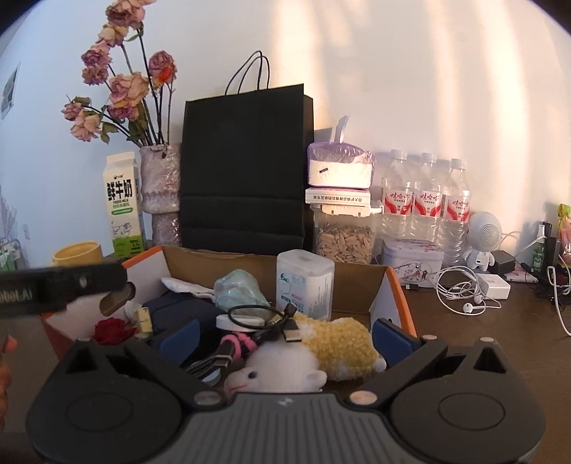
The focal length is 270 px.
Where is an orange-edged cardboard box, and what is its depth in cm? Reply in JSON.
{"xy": [367, 293], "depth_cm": 32.7}
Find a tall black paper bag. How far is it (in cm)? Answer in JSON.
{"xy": [244, 144], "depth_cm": 43.9}
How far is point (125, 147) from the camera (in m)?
0.626
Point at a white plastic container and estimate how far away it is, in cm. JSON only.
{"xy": [304, 284], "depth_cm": 27.6}
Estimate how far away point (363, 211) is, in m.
0.403
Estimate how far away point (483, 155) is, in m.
0.424
